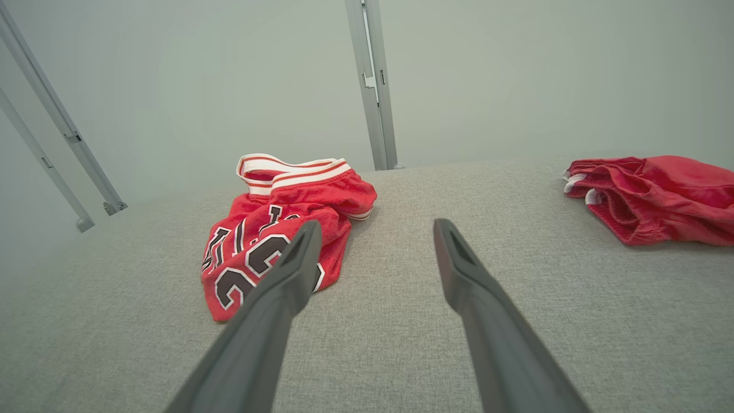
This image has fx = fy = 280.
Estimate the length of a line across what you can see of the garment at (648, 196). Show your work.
Actual size ~ 7.5 cm
Edges: (648, 244), (649, 158)
Size in the image = sqrt((649 - 648)**2 + (244 - 158)**2) = 86 px
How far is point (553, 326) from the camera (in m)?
0.205
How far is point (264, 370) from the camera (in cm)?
6.1
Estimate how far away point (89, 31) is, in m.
0.762
